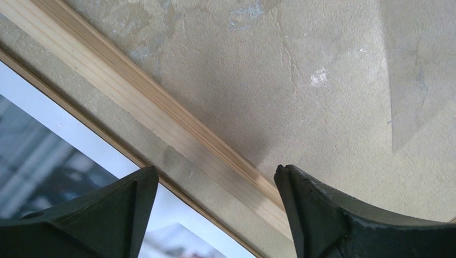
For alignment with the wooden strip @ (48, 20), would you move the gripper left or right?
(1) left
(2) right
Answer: (1)
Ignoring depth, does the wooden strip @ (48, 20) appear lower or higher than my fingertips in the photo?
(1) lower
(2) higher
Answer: (2)
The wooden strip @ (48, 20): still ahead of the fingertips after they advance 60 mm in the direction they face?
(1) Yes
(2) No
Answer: (2)
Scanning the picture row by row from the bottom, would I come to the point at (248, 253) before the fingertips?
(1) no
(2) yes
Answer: (2)
